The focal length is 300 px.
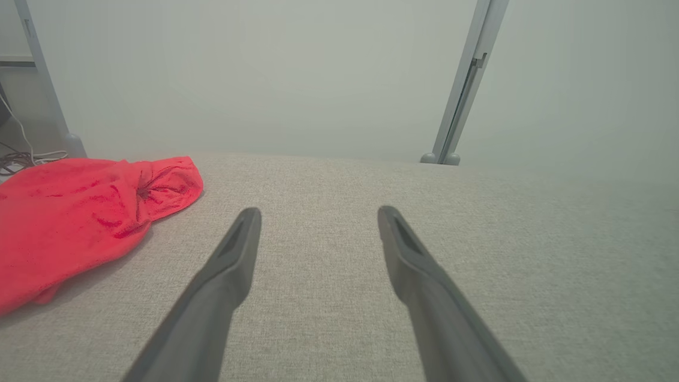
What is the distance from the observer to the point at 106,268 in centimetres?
23.2

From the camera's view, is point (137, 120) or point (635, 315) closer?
point (635, 315)

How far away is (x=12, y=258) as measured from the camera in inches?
7.49

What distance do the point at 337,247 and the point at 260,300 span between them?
0.271ft

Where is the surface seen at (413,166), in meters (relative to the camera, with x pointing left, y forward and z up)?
(-0.113, 0.461, 0.037)

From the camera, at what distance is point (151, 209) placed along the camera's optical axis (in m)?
0.28

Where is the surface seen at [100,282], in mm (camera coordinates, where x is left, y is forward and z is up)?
(186, 222, -72)

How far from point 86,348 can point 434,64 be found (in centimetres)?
77.3

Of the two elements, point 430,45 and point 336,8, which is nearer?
point 336,8

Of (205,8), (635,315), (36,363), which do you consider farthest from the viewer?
(205,8)

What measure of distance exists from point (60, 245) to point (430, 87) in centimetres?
75.1

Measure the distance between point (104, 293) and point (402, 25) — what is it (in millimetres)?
707

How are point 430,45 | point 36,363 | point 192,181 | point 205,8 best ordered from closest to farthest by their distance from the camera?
point 36,363
point 192,181
point 205,8
point 430,45

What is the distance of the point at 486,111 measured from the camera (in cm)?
79.6

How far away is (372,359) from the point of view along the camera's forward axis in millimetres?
197

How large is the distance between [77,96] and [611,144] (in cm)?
145.6

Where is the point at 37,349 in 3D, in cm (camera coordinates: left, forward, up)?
(19.5, 17.7, -10.3)

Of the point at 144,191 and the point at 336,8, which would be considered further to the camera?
the point at 336,8

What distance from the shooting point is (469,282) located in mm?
258

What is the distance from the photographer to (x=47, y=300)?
0.650ft

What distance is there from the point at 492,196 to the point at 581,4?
0.63 m

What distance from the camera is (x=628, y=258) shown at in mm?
308

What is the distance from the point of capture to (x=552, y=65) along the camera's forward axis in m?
0.74
